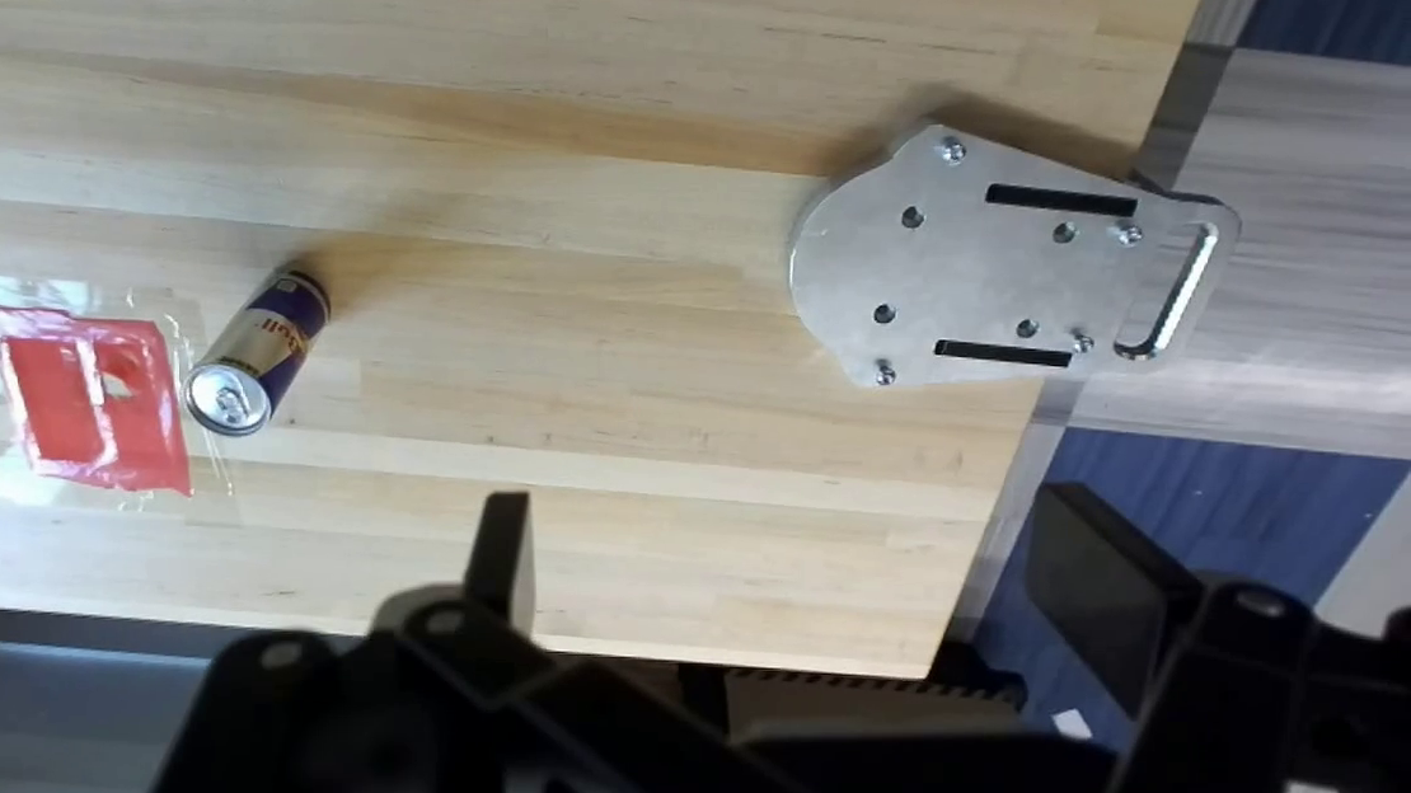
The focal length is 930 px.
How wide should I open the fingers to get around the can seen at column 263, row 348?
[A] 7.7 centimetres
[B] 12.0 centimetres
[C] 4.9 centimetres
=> C
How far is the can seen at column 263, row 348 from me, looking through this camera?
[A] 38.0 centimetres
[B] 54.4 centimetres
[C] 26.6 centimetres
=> B
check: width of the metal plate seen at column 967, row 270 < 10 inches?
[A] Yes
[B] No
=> A
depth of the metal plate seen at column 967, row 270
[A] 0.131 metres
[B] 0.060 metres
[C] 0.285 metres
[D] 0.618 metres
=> D
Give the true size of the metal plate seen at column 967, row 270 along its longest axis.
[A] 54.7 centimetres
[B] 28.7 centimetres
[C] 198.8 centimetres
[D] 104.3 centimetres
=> B
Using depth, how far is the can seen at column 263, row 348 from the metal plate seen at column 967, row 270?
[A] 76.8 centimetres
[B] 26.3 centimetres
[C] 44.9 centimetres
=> C
